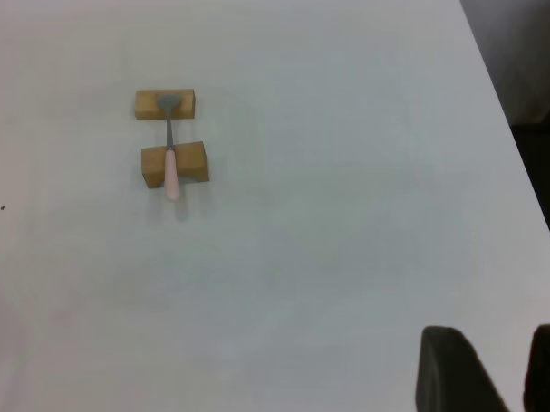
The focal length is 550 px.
- Straight-line distance, the spoon at pixel (172, 169) to the surface at (288, 340)?
a: 0.20m b: 0.11m
- a: 0.20m
- Kindly provide the distance between the surface at (241, 378) and the surface at (527, 233).
a: 0.31m b: 0.15m c: 0.07m
- a: 0.31m
- Measure the straight-line distance from the surface at (210, 119) to the surface at (447, 336).
a: 0.52m b: 0.95m
- a: 0.52m
- Estimate depth: the spoon at pixel (172, 169).
a: 0.09m b: 0.29m c: 0.53m d: 0.16m
- c: 0.53m
- What is the true 3D distance from the surface at (487, 349) to the surface at (443, 127)?
a: 0.74m b: 0.25m c: 0.14m d: 0.43m
- b: 0.25m
- Compare the depth of the surface at (527, 233) and the surface at (241, 378); which is closer to the camera?
a: the surface at (527, 233) b: the surface at (241, 378)
- b: the surface at (241, 378)
